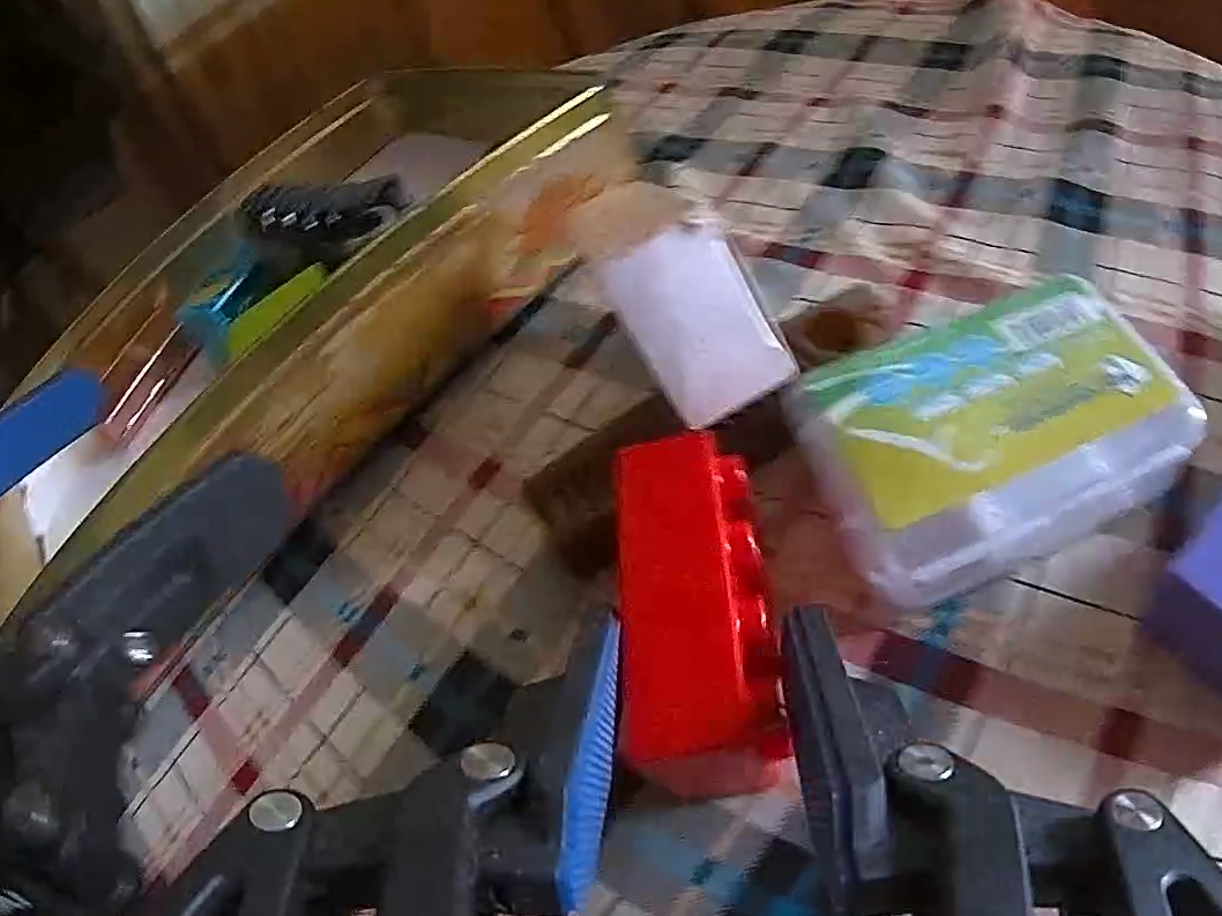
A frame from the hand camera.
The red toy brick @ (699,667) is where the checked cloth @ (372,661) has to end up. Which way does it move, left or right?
right
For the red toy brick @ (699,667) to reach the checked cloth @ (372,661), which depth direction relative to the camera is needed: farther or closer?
farther
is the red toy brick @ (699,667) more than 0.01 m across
yes
